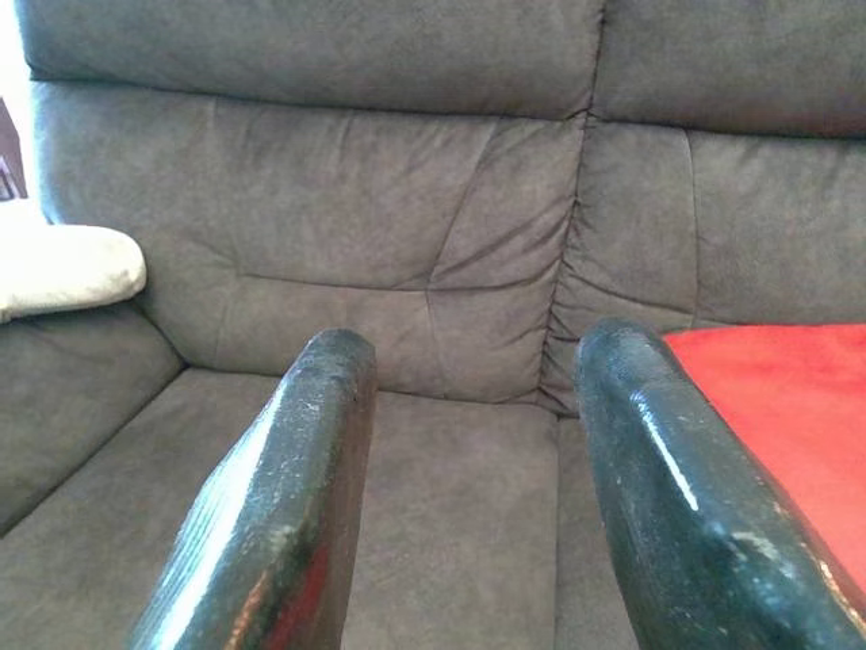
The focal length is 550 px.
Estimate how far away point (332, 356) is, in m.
0.09
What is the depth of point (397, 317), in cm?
62.7
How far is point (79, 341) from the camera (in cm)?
59.5
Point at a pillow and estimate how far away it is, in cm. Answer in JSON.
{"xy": [56, 267], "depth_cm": 56.9}
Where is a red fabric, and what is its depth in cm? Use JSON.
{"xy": [786, 386], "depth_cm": 48.0}
